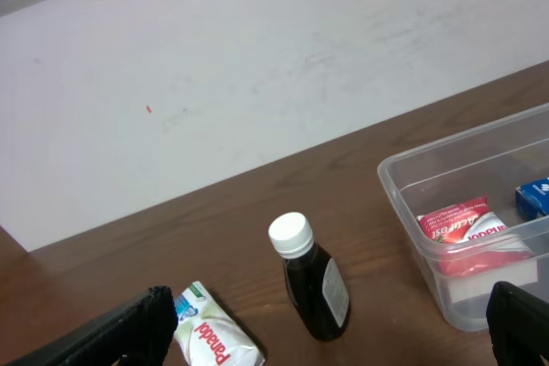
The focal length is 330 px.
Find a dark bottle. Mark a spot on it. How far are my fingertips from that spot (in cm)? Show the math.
Where the fingertips would meet: pixel (320, 300), depth ≈ 9.5 cm
Dark bottle: pixel (317, 293), depth ≈ 25.3 cm
Forward = object depth − fingertip depth = 25.3 − 9.5 = 15.8 cm
Right of the fingertips ≈ -0.4 cm
Down from the fingertips ≈ 5.0 cm
Total distance = √(forward² + right² + down²) = √(15.8² + (-0.4)² + 5.0²) = 16.6 cm
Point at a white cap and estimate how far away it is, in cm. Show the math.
Location: (291, 230)
Edges: (281, 215), (301, 254)
Size in the image = √((301 − 281)² + (254 − 215)²) = 44 px
Physical size ≈ 3.3 cm
Distance = focal length × physical size / size in the image = 330 × 3.3 / 44 = 24.8 cm
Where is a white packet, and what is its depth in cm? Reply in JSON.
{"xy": [216, 345], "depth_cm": 27.3}
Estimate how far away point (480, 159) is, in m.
0.311
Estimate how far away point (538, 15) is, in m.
0.569
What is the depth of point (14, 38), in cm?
48.2
